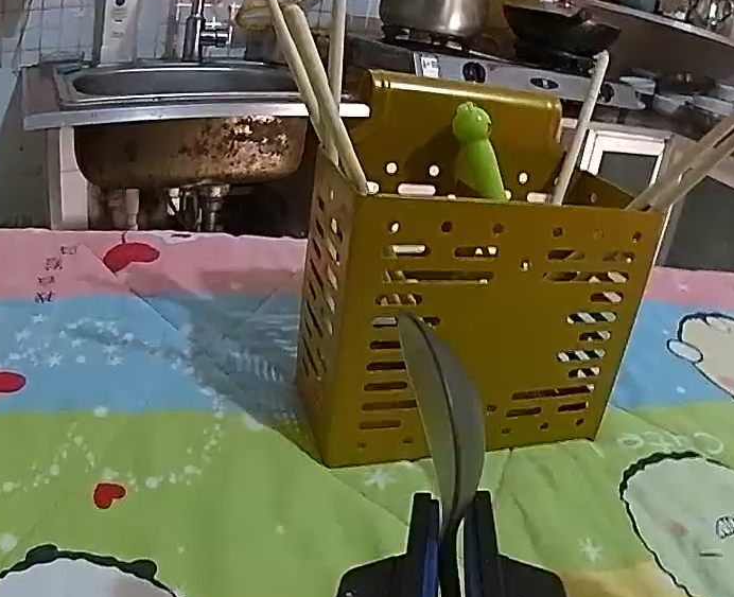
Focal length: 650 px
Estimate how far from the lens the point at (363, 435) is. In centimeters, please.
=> 29.0 cm
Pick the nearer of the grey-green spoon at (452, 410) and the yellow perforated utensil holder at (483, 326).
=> the grey-green spoon
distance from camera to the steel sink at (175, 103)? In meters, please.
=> 0.965 m
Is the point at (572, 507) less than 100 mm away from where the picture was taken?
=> no
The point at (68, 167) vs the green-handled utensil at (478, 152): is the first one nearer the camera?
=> no
